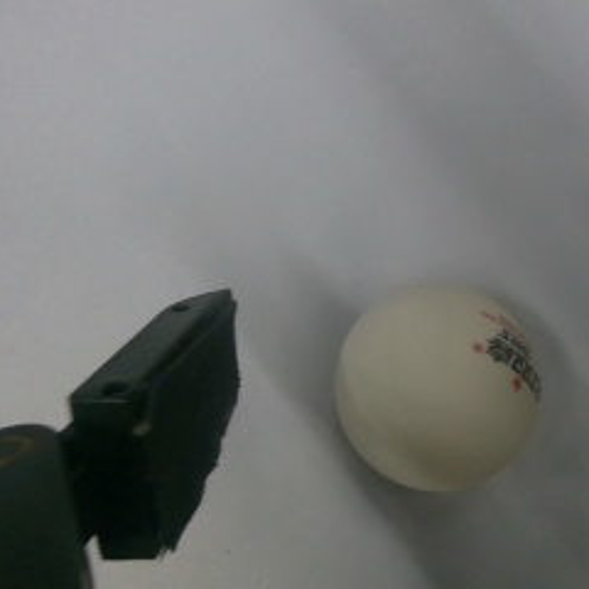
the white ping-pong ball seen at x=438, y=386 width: 3.8 cm
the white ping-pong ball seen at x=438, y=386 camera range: 9.1 cm
